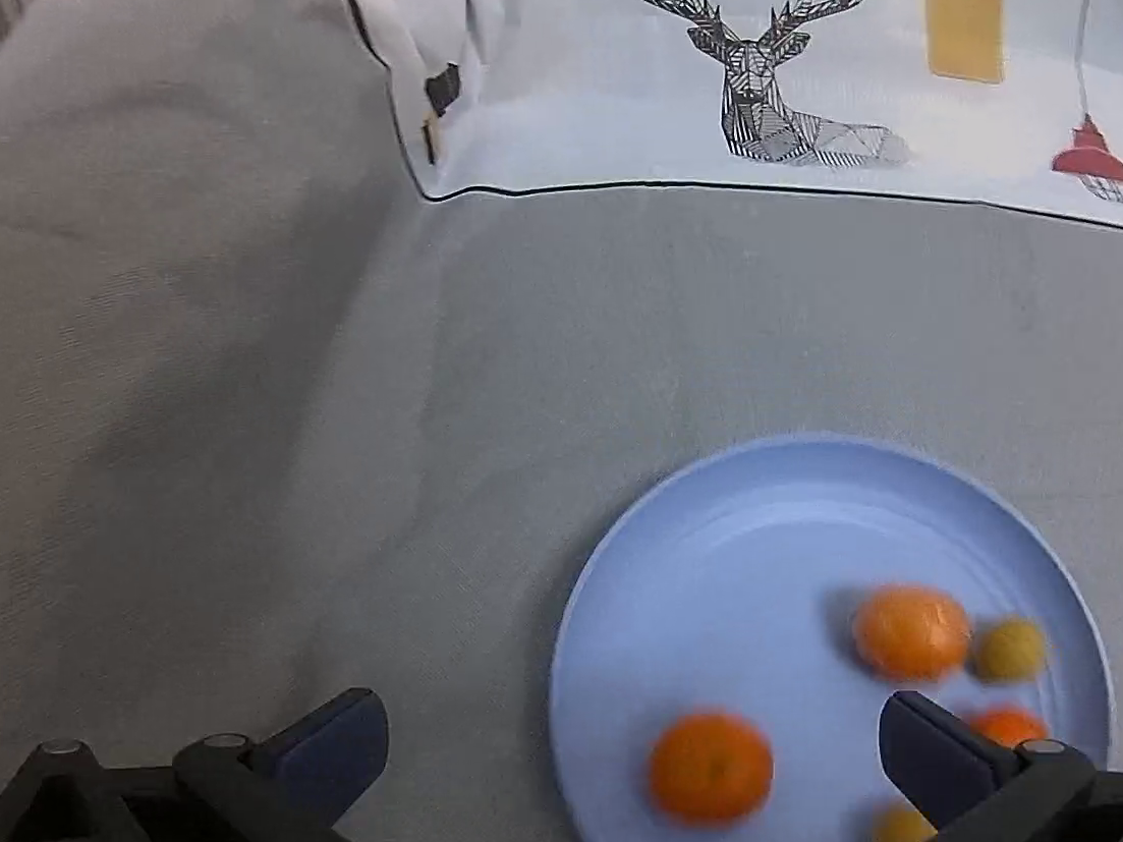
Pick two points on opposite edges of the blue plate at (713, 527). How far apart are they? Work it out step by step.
Actual span ≈ 13.8 cm
Opposite edges: (698, 461), (878, 810)
Apparent span = √((878 - 698)² + (810 - 461)²) = 393 px
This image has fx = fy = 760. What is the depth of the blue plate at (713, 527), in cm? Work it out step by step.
Depth = focal length × actual span / apparent span = 760 × 13.8 / 393 = 26.7 cm
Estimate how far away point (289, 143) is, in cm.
24.9
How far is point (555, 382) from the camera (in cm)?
33.1
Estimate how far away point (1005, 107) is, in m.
0.44
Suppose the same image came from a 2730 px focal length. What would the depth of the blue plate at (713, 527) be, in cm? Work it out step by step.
Depth = focal length × actual span / apparent span = 2730 × 13.8 / 393 = 95.9 cm
